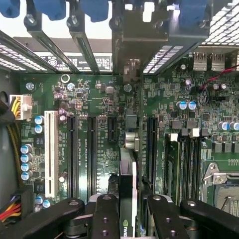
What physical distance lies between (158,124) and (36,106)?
0.419 feet

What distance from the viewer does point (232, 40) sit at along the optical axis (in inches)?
6.20

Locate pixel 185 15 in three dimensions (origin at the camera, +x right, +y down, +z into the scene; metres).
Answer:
(0.030, -0.047, 0.087)

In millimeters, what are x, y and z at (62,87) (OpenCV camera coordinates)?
(-59, -33, 202)

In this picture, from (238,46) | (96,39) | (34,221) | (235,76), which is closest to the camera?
(34,221)

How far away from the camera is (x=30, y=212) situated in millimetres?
194

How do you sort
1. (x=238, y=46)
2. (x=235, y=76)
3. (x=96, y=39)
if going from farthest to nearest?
(x=235, y=76), (x=238, y=46), (x=96, y=39)

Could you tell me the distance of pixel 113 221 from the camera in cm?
8.2

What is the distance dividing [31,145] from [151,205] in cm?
15.2

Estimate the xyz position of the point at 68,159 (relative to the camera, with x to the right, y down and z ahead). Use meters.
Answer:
(-0.054, 0.042, 0.205)

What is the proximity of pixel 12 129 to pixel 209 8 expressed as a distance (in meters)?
0.19

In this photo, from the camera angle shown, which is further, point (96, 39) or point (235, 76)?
point (235, 76)

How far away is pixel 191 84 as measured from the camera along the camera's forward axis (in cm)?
20.5

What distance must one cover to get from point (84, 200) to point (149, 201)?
0.12m

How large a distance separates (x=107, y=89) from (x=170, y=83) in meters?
0.07

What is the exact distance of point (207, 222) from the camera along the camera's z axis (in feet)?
0.28

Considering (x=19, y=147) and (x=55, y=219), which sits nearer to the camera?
(x=55, y=219)

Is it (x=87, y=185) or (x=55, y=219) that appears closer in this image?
(x=55, y=219)

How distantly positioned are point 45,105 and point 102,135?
6.6 centimetres

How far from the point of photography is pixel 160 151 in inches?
8.18

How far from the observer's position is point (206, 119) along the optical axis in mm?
207

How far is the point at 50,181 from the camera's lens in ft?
0.64

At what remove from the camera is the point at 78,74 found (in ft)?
0.66
